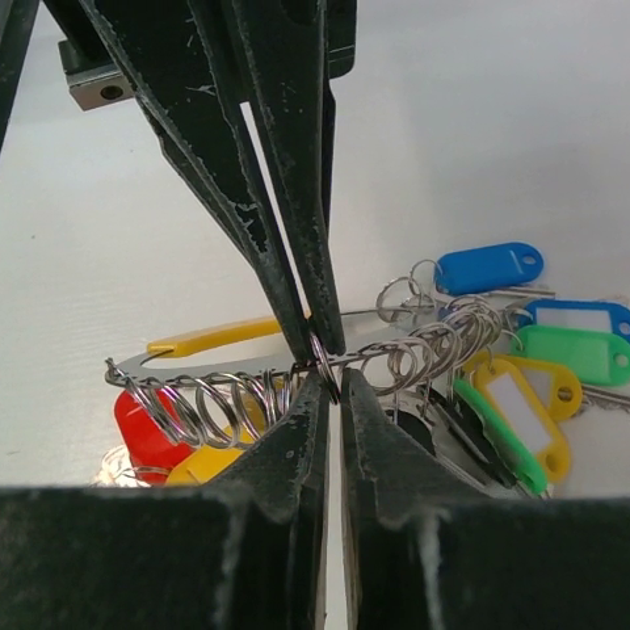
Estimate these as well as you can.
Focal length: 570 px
Tell me where the yellow key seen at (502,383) is, measured from the fingertips: x, y, z in cm, camera axes x right, y down, z forward.
Answer:
(6.1, 0.8, 5.8)
